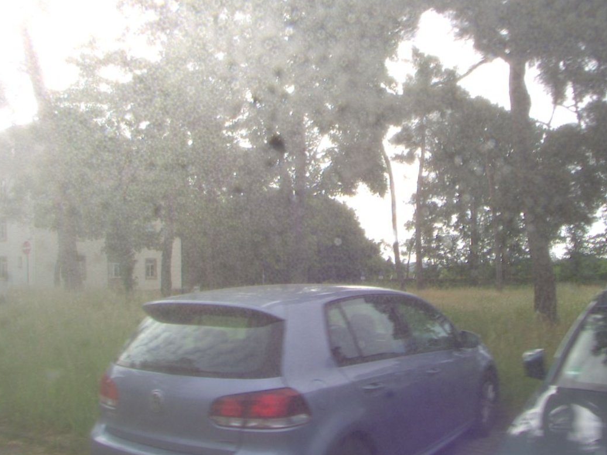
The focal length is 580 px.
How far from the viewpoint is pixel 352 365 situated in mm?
3405

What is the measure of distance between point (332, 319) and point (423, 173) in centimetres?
4809

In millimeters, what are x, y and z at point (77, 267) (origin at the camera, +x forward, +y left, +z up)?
(21037, 8000, -1420)

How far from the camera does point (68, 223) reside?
2111 centimetres

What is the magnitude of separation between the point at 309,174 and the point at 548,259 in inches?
567

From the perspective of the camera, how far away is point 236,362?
3.33 meters

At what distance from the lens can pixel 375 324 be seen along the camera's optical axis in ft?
12.7

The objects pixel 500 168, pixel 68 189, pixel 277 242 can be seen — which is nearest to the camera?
pixel 68 189

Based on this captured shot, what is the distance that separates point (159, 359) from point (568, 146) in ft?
20.3

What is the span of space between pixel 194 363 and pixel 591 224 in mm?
8321

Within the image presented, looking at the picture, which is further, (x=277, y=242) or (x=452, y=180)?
(x=452, y=180)

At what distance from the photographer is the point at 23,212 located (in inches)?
704

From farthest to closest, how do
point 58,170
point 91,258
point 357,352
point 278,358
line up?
point 91,258 > point 58,170 > point 357,352 > point 278,358

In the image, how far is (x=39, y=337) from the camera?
7.12m

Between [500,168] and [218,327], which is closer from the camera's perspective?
[218,327]

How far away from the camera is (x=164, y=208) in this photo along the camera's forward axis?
105 feet

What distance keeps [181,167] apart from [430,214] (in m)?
33.4

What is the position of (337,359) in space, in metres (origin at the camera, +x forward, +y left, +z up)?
(3.41, -0.21, -0.76)

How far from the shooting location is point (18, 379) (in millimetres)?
6302

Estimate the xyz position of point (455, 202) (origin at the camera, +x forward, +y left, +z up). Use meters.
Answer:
(51.42, -13.78, 2.17)

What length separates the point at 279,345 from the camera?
308 cm

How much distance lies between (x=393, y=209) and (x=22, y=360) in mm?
32722

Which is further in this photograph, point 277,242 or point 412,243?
point 412,243
